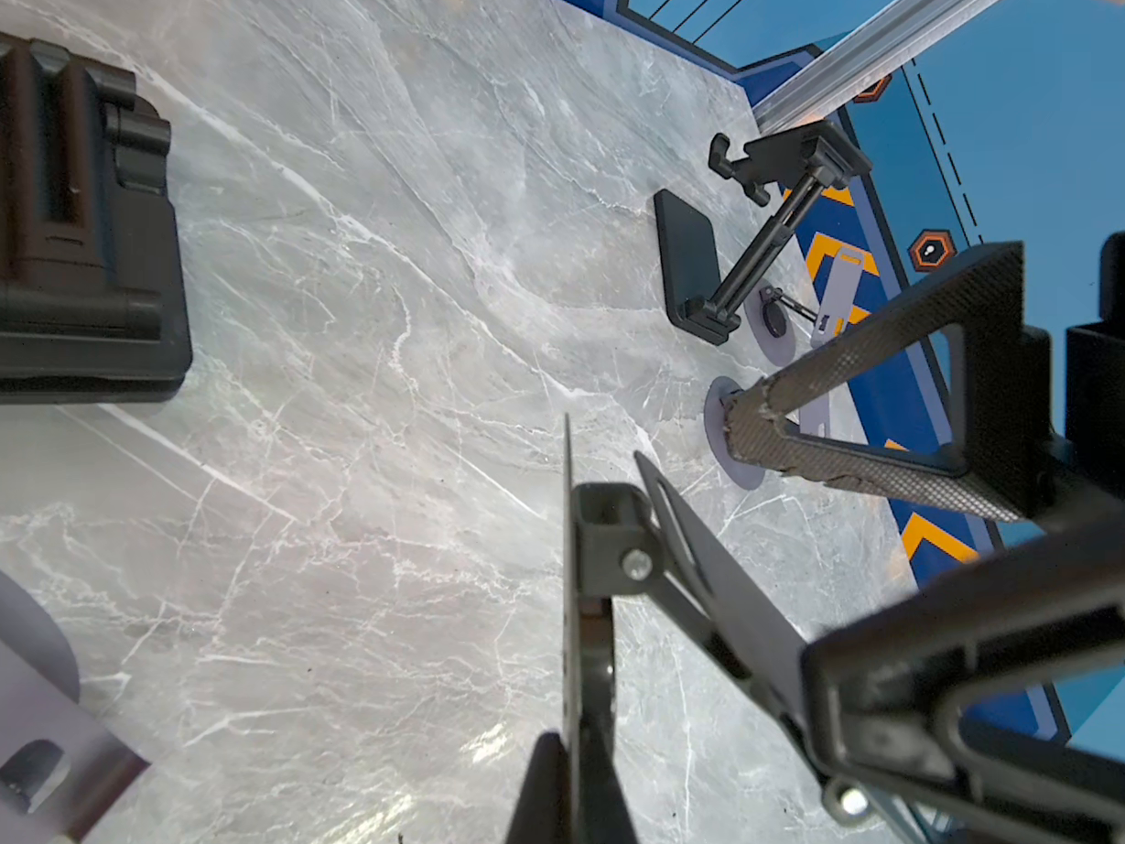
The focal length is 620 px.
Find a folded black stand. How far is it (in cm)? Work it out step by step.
Position in the image: (37, 227)
Edges: (42, 40), (50, 402)
Apparent size = √((50 − 42)² + (402 − 40)²) = 362 px
True size ≈ 11.1 cm
Depth = focal length × true size / apparent size = 620 × 11.1 / 362 = 19.0 cm
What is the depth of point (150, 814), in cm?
19.1
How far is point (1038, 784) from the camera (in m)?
0.066
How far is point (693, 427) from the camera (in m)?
0.450
